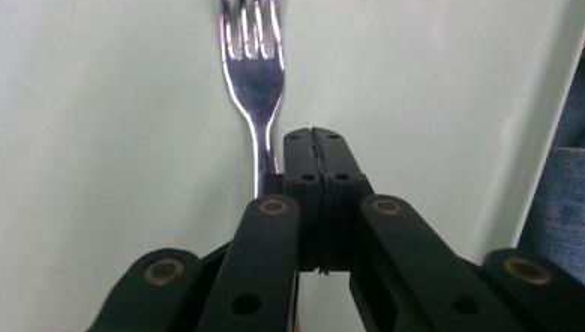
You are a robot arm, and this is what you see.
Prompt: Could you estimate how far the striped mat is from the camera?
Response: not in view

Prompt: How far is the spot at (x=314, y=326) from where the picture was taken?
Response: around 134 millimeters

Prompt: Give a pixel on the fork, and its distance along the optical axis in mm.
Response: (x=252, y=72), 132 millimeters

